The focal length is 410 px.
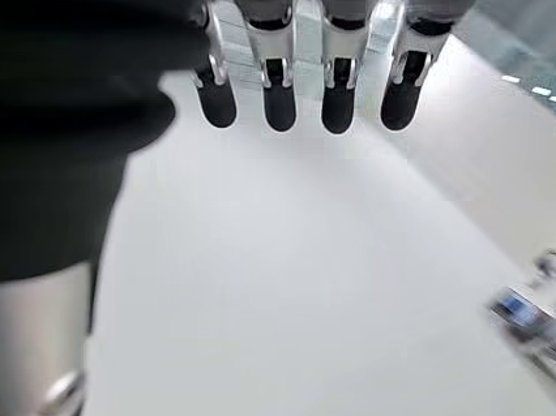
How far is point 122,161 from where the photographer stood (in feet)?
0.212

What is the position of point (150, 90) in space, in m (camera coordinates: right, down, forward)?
(-0.019, -0.018, 0.063)

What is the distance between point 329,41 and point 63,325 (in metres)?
0.120

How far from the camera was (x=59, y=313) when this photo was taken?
6.7cm

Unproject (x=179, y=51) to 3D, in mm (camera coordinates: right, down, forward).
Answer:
(-15, -24, 63)

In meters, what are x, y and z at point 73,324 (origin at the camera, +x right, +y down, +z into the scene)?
(-0.033, 0.019, 0.070)

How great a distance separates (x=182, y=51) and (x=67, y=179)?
0.082 ft

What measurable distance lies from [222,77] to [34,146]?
0.128 meters

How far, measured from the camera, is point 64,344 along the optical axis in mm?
70

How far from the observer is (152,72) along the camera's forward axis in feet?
0.205

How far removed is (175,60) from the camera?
6.4cm

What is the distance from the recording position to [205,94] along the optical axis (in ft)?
0.601

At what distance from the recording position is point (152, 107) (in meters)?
0.064

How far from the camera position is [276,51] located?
14.7 cm

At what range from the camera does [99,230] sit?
68mm
